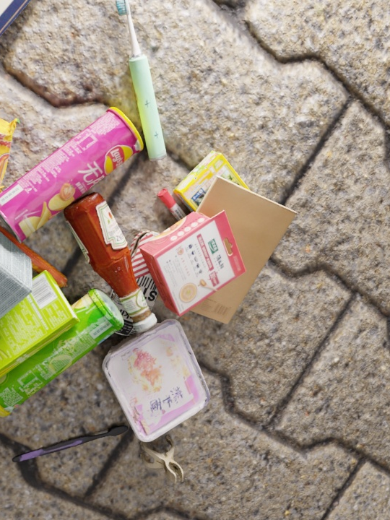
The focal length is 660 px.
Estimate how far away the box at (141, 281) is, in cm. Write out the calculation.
Opposite edges: (158, 232), (117, 334)
Actual span parallel to the image plane ≈ 16.2 cm
Apparent span = sqrt((158 - 117)^2 + (334 - 232)^2) = 110 px
Distance from the camera = focal length * actual span / apparent span = 660 * 16.2 / 110 = 97.2 cm
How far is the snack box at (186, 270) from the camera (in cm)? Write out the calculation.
Opposite edges: (154, 283), (233, 234)
Actual span parallel to the image plane ≈ 13.4 cm
Apparent span = sqrt((233 - 154)^2 + (283 - 234)^2) = 93 px
Distance from the camera = focal length * actual span / apparent span = 660 * 13.4 / 93 = 95.1 cm
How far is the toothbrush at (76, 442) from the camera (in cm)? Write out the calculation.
Opposite edges: (12, 459), (129, 427)
Actual span parallel to the image plane ≈ 19.1 cm
Apparent span = sqrt((129 - 12)^2 + (459 - 427)^2) = 121 px
Distance from the camera = focal length * actual span / apparent span = 660 * 19.1 / 121 = 104.2 cm
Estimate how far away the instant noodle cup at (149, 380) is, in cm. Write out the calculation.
Opposite edges: (137, 334), (181, 423)
Actual span parallel to the image plane ≈ 15.4 cm
Apparent span = sqrt((181 - 137)^2 + (423 - 334)^2) = 99 px
Distance from the camera = focal length * actual span / apparent span = 660 * 15.4 / 99 = 102.7 cm
